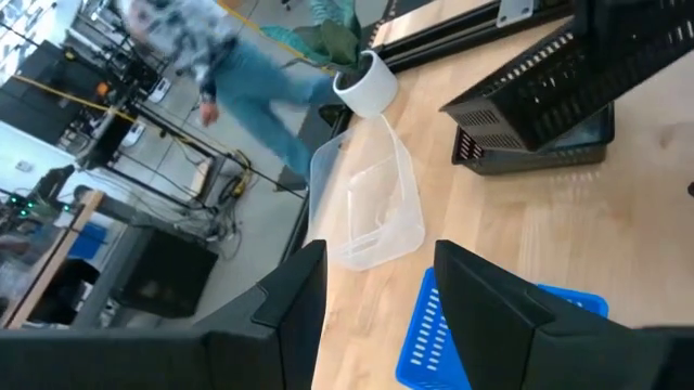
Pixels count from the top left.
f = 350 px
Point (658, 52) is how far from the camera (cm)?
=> approx. 21.9 cm
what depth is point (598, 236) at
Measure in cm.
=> approx. 32.8 cm
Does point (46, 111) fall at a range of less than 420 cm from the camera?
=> yes
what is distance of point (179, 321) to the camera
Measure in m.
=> approx. 2.223 m
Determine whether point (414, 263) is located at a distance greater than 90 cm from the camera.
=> no
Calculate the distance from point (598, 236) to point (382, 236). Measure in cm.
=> approx. 25.5 cm
